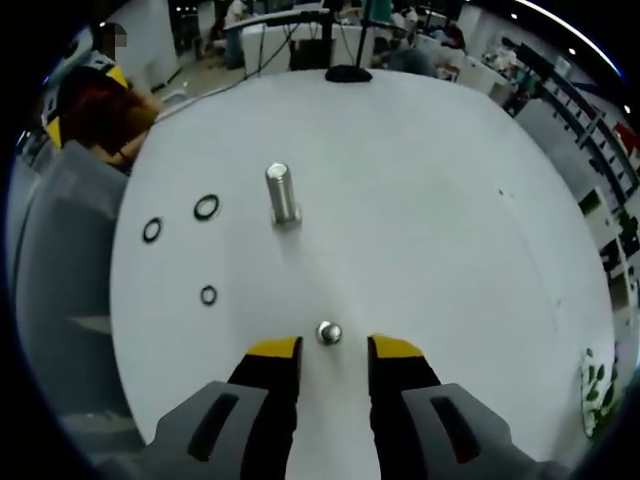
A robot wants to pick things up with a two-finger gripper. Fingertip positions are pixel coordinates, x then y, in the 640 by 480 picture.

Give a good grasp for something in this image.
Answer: [[250, 192], [318, 198]]

